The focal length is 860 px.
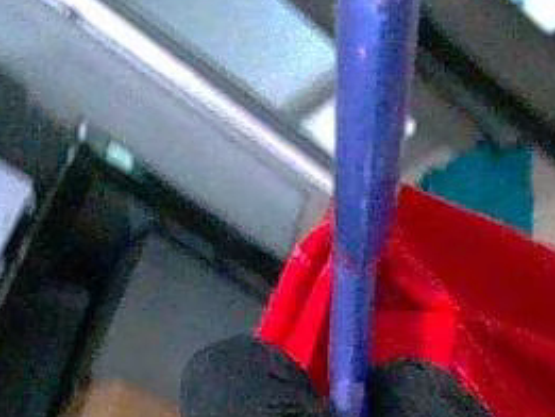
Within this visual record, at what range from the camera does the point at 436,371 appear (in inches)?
3.35

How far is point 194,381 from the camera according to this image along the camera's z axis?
86 millimetres

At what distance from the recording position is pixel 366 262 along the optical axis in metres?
0.080

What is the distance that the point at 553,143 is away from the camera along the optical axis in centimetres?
66.6

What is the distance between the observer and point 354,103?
78 millimetres

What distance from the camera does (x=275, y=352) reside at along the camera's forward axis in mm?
88

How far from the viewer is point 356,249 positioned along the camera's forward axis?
0.080 m
